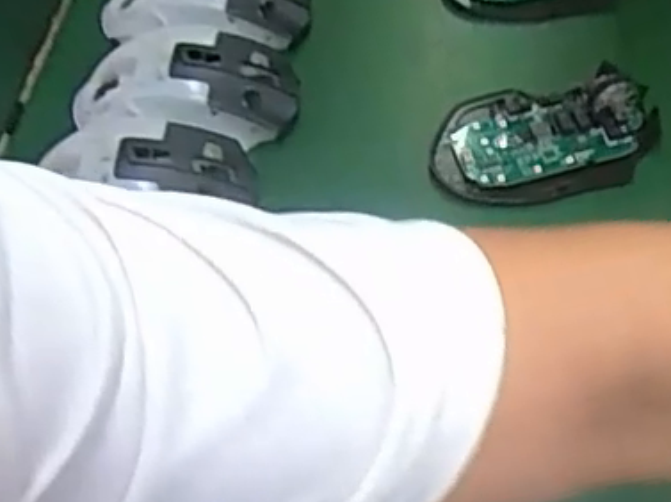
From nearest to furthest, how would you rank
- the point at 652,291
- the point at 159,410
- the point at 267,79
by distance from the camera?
the point at 159,410 → the point at 652,291 → the point at 267,79

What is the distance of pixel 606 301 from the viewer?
256mm

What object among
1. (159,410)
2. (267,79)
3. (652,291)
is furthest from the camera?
(267,79)

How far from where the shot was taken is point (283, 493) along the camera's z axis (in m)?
0.228

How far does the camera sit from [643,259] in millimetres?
255

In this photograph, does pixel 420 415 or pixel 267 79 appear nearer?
pixel 420 415

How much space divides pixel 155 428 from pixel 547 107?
13.75 inches

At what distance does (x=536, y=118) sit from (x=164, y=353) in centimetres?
33.6

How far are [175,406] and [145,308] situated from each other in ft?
0.074

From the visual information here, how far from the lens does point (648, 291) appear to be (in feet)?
0.826

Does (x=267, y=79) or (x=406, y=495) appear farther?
(x=267, y=79)

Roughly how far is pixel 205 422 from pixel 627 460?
0.119m

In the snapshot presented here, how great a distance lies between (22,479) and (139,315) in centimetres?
4.1

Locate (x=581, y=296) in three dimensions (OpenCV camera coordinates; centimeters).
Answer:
(6.4, 1.2, 25.9)

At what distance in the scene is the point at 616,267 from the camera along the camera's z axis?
257mm

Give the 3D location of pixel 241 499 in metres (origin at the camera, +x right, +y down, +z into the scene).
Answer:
(-0.021, 0.055, 0.228)

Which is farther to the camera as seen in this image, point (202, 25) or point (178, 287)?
point (202, 25)

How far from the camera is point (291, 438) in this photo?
22.3 centimetres

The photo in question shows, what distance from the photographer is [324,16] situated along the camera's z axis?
0.596 metres

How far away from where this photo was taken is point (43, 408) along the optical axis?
20.6 cm

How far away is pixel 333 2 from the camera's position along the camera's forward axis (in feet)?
1.964

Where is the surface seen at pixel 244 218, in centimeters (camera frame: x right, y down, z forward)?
(-2.2, -0.8, 25.1)

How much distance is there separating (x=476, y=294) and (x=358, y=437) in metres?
0.045
